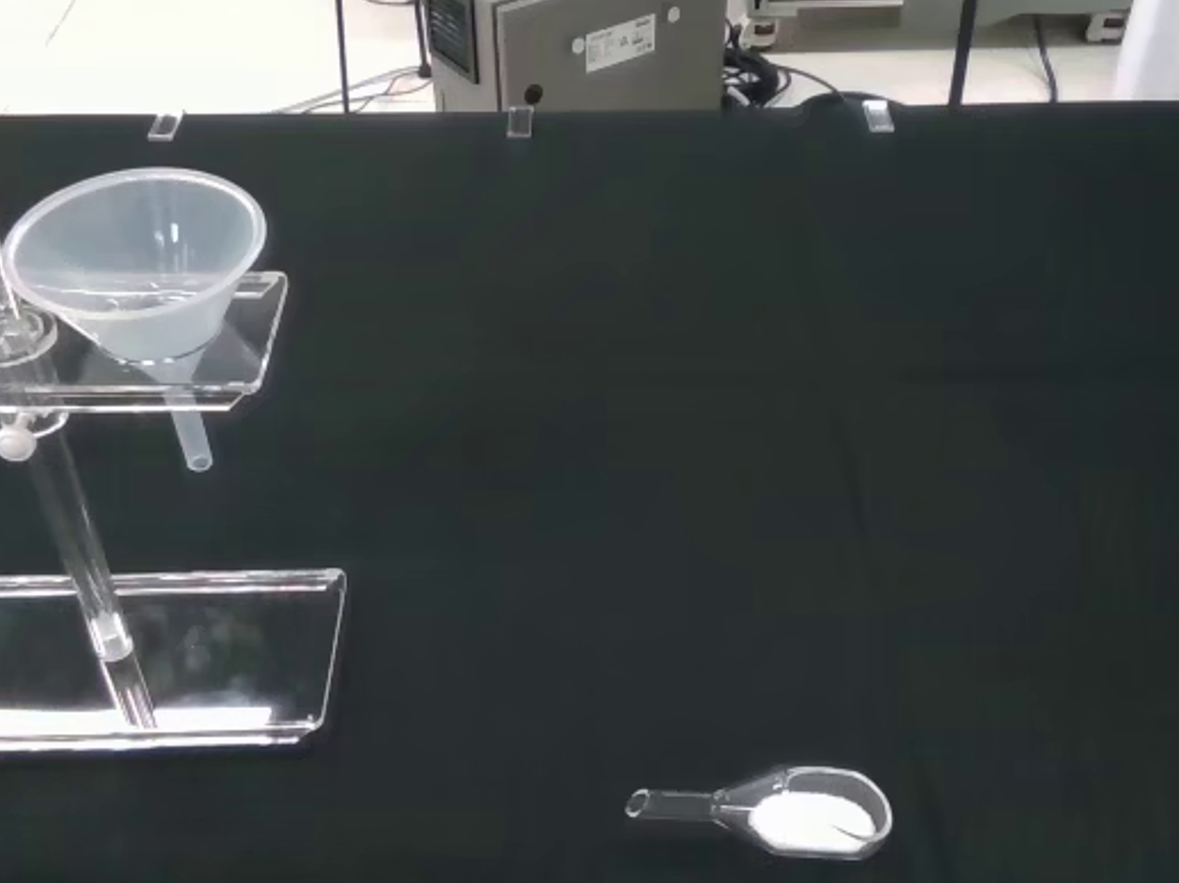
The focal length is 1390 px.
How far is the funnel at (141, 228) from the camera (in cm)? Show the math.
Actual span: about 7.2 cm
Endpoints: (86, 337), (172, 170)
Span in pixels = sqrt((172 - 86)^2 + (337 - 170)^2) = 188 px
Depth = focal length * actual span / span in pixels = 1390 * 7.2 / 188 = 53.2 cm
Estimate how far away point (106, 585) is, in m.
0.61
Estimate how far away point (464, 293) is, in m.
0.86
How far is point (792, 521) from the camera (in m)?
0.71
